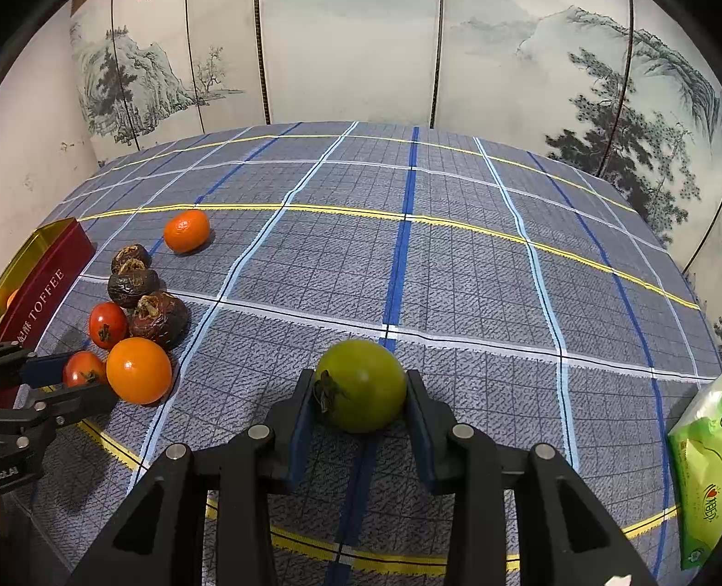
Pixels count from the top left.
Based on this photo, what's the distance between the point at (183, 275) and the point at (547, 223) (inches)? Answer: about 12.6in
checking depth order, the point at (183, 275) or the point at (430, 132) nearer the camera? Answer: the point at (183, 275)
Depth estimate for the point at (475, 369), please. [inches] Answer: about 5.1in
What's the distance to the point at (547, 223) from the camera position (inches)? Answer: about 9.0in
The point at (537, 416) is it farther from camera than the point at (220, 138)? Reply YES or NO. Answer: NO
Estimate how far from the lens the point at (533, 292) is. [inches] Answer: about 6.5in
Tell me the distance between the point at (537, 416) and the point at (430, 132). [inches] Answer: about 17.3in
